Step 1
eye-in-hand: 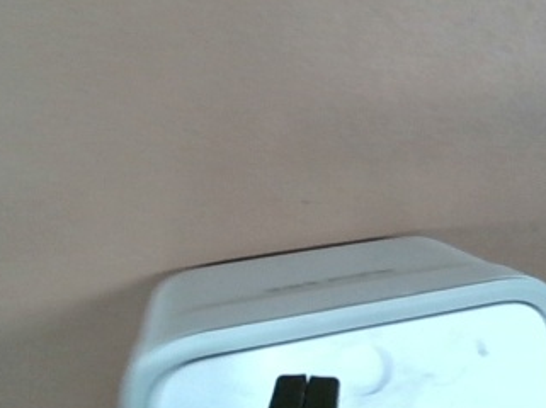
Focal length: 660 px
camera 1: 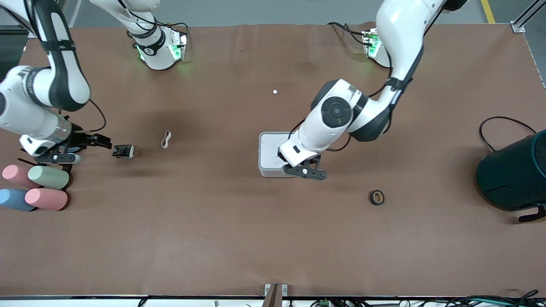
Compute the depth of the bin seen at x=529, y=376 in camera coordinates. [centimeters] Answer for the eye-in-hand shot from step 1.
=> 20.4 cm.
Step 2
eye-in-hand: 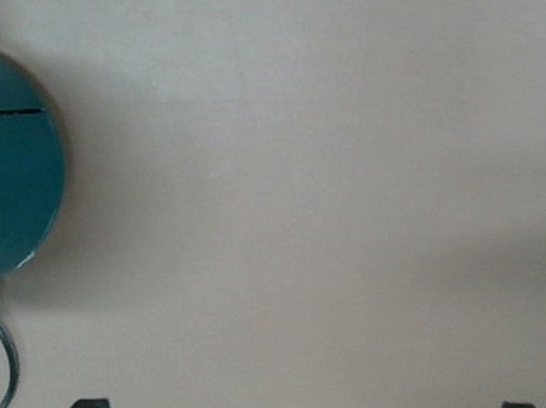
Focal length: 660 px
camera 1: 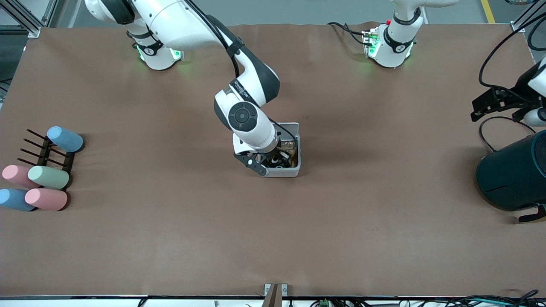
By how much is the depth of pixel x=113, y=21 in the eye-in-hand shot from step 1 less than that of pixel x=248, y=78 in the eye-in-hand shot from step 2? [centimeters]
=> 32.0 cm.
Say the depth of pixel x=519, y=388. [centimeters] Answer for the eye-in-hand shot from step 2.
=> 62.3 cm.
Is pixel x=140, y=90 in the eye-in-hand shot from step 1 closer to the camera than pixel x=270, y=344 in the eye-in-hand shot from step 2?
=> Yes.
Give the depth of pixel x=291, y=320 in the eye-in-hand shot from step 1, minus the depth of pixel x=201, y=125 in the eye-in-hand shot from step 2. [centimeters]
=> -43.3 cm.
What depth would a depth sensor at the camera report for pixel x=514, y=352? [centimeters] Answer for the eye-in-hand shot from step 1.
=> 20.3 cm.
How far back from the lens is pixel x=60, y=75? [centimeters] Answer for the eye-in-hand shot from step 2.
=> 64.1 cm.
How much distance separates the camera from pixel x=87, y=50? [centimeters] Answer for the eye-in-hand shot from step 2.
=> 63.3 cm.
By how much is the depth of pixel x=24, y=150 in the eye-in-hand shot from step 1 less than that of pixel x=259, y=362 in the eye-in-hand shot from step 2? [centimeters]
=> 35.9 cm.
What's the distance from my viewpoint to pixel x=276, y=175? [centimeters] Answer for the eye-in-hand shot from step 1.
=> 30.9 cm.
